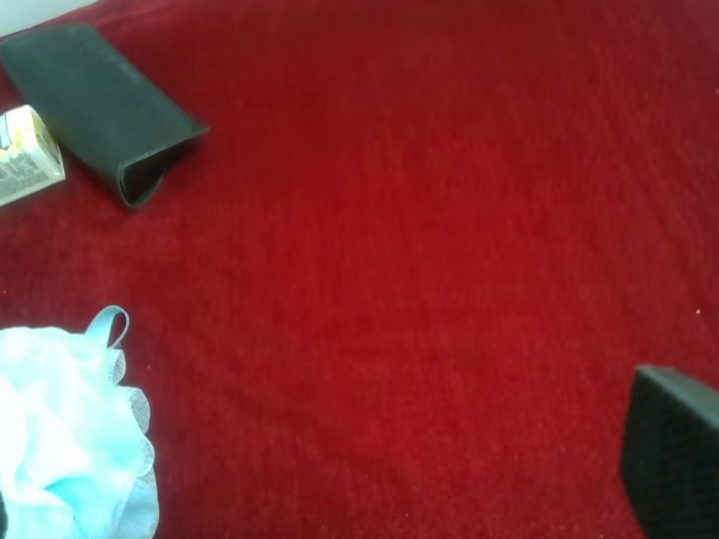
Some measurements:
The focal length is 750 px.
Depth comparison between the spot at column 290, row 212 and the spot at column 97, row 515: which is farther?
Of the spot at column 290, row 212 and the spot at column 97, row 515, the one farther from the camera is the spot at column 290, row 212.
Estimate how far from the lens the spot at column 87, row 273 is. Give it in inches.
The camera is separated from the spot at column 87, row 273 by 18 inches.
Compare the spot at column 466, row 448 with the spot at column 615, row 203: which one is closer to the camera?
In this photo, of the spot at column 466, row 448 and the spot at column 615, row 203, the one closer to the camera is the spot at column 466, row 448.
what's the real distance the spot at column 97, row 515 to the spot at column 336, row 61
Give it in inches.
The estimated distance from the spot at column 336, row 61 to the spot at column 97, row 515 is 13 inches.
What distance separates the spot at column 287, row 436 from the camera? Give it in inches.
The camera sees the spot at column 287, row 436 at a depth of 15 inches.
